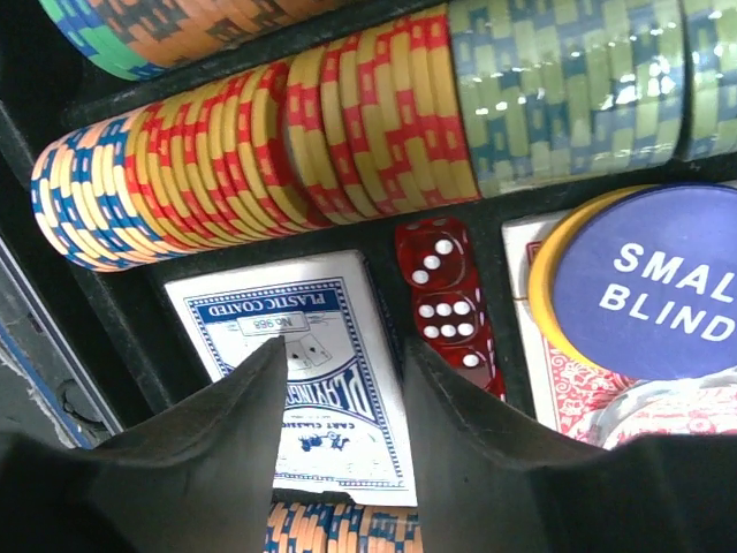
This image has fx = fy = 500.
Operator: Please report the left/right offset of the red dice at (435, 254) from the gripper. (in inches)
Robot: Something like 0.9 inches to the right.
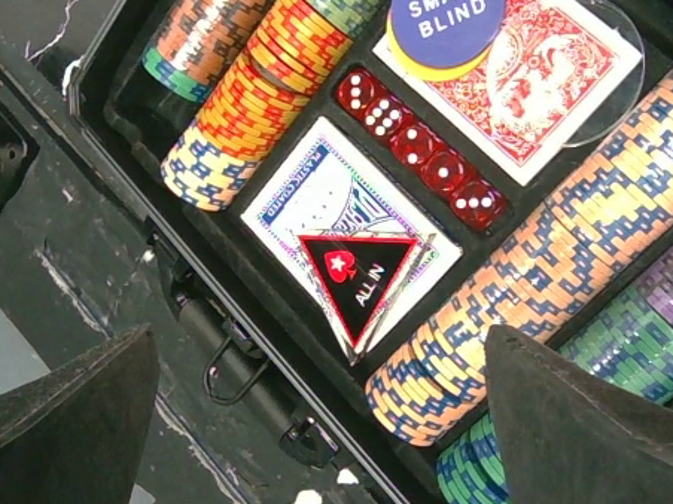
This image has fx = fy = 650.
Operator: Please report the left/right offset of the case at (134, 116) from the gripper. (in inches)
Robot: Something like 3.8 inches to the left.
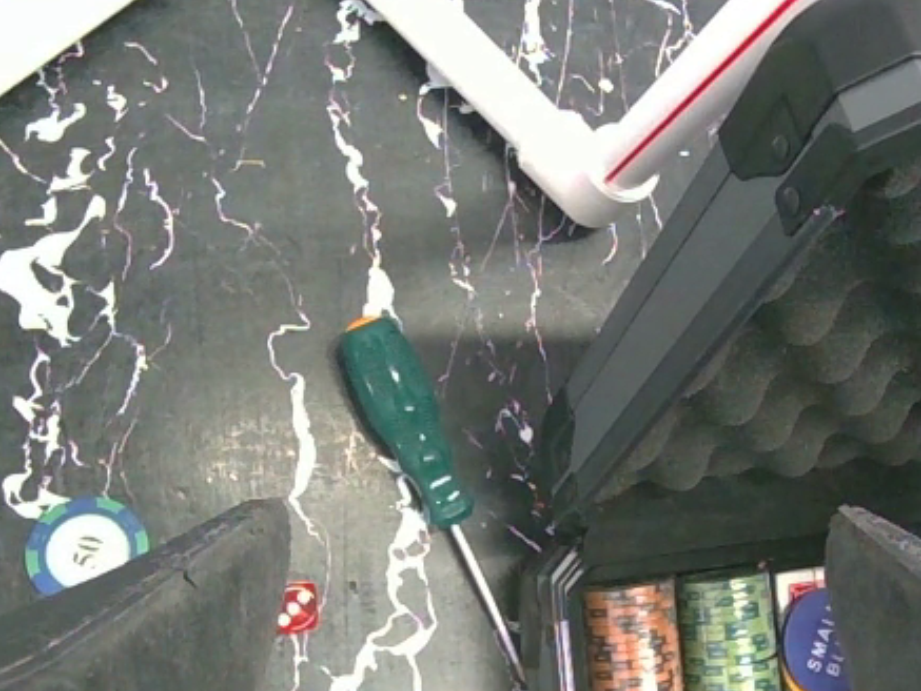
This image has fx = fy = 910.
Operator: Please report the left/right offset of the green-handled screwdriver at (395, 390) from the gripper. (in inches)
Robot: Something like 2.5 inches to the left.
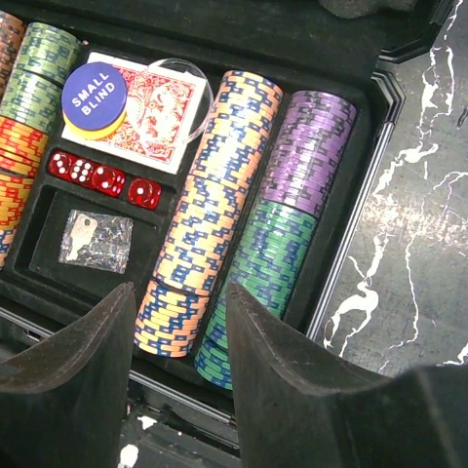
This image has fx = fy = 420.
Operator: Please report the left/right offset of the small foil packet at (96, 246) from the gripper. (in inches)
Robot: Something like 2.4 inches to the left.
